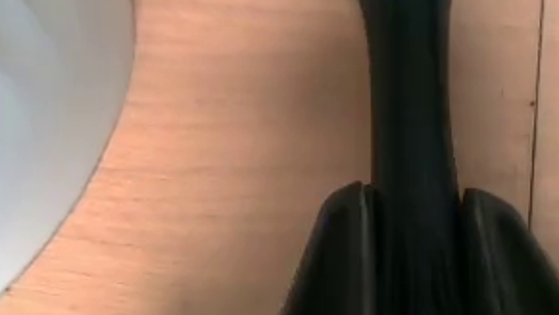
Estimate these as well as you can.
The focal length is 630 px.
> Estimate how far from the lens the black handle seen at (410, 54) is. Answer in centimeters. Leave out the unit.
15
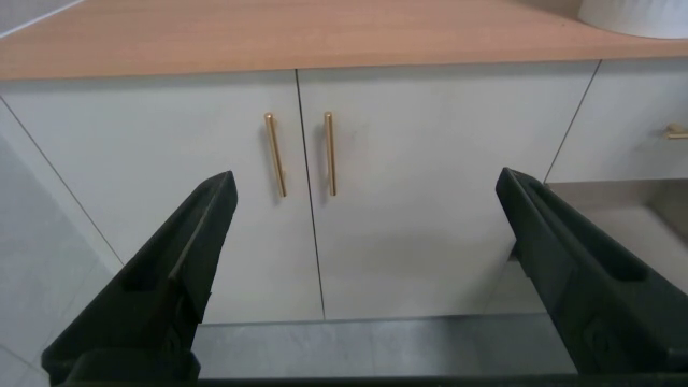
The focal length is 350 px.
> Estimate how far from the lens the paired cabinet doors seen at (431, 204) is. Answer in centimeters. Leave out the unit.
63
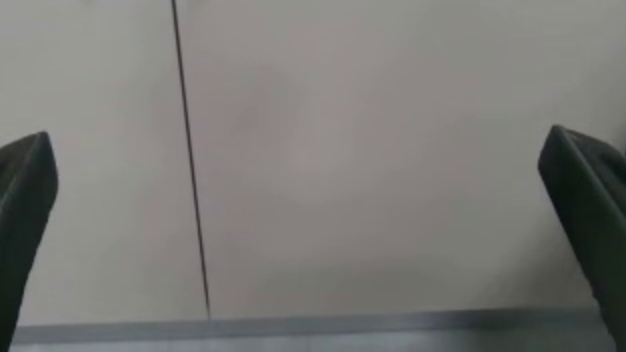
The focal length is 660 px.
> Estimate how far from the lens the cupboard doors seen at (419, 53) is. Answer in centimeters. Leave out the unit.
54
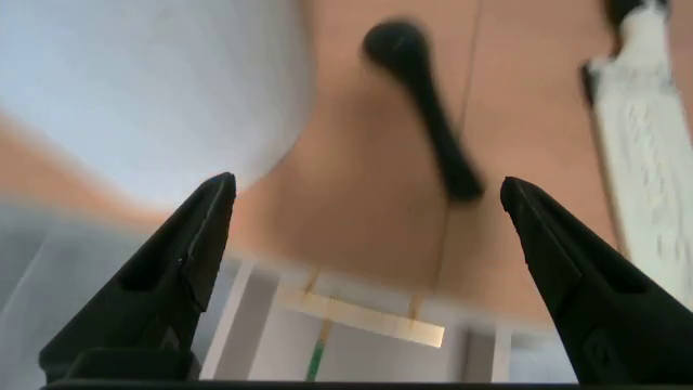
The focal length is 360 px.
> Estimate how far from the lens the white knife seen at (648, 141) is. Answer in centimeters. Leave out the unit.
24
